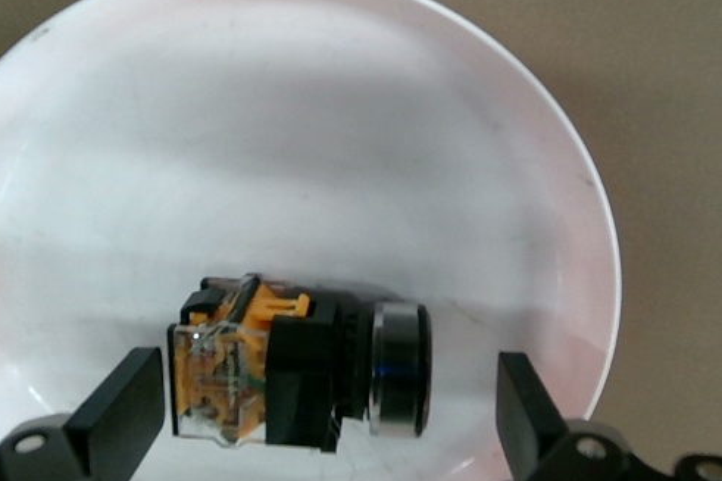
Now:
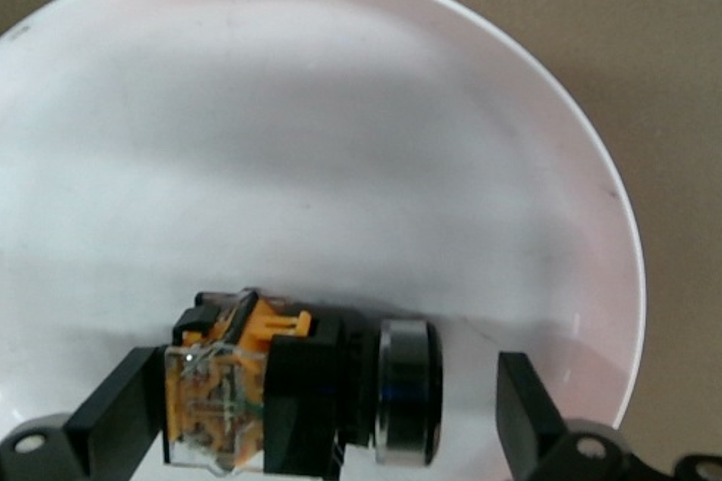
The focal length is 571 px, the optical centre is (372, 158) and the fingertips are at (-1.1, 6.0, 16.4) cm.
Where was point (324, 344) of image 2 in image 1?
[322, 324]
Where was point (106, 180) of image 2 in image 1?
[118, 172]
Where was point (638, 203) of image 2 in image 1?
[614, 193]
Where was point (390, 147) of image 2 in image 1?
[383, 142]
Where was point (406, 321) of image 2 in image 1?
[398, 304]
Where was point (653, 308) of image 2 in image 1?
[629, 292]
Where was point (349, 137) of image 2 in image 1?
[344, 132]
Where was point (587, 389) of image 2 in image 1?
[567, 367]
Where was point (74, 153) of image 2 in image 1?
[88, 147]
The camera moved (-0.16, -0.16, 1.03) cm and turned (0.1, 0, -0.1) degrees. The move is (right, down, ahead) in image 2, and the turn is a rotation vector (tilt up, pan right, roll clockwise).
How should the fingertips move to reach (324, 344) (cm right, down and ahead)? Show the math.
In image 1: (322, 324)
Lens distortion: small
Without the rotation = (322, 324) rotated by (-0.1, 0, 0.1) degrees = (322, 325)
Shift in y = 325 - 344 = -19 px
Pixels from centre = 325 - 158 = 167 px
Depth = (focal length * move down - pixels from centre * move ahead) / shift = (571 * (-0.16) - 167 * 1.03) / (-19) = (-91.36 - 172.01) / (-19) = -263.37 / (-19) = 13.9 cm
Right of the camera = (x - centre x) * depth / focal length = (324 - 372) * 13.9 / 571 = -1.2 cm
Down from the camera = (y - centre y) * depth / focal length = (344 - 158) * 13.9 / 571 = 4.5 cm
Offset = (right, down, depth) - fingertips = (-1.2, 4.5, 13.9) - (-1.1, 6.0, 16.4) = (-0.1, -1.5, -2.5) cm
Between the fingers? maybe
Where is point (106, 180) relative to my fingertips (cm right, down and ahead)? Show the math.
In image 1: (118, 172)
Lens distortion: small
Without the rotation = (118, 172) rotated by (-0.1, 0, 0.1) degrees = (118, 173)
Shift in x = 118 - 106 = 12 px
Pixels from centre = 118 - 372 = -254 px
Depth = (focal length * move right - pixels from centre * move ahead) / shift = (571 * (-0.16) - (-254) * 1.03) / 12 = (-91.36 - (-261.62)) / 12 = 170.26 / 12 = 14.2 cm
Right of the camera = (x - centre x) * depth / focal length = (106 - 372) * 14.2 / 571 = -6.6 cm
Down from the camera = (y - centre y) * depth / focal length = (180 - 158) * 14.2 / 571 = 0.5 cm
Offset = (right, down, depth) - fingertips = (-6.6, 0.5, 14.2) - (-1.1, 6.0, 16.4) = (-5.5, -5.5, -2.2) cm
Between the fingers? no
